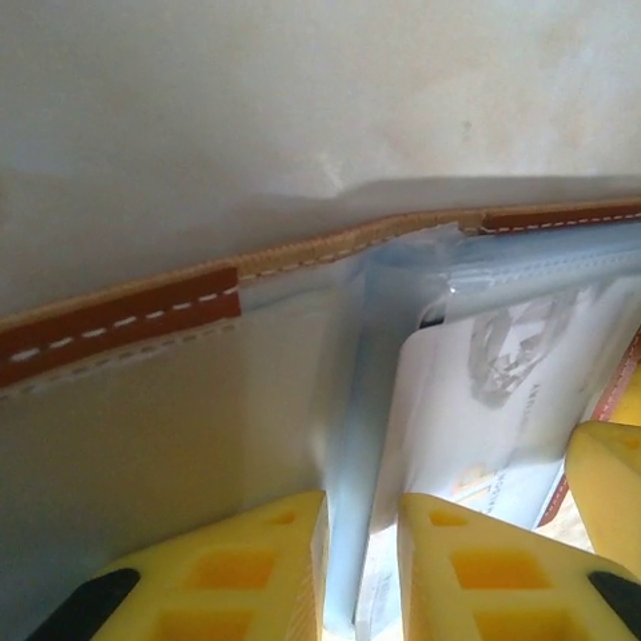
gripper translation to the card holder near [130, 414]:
Left by 3.0 cm, up by 3.3 cm, back by 1.5 cm.
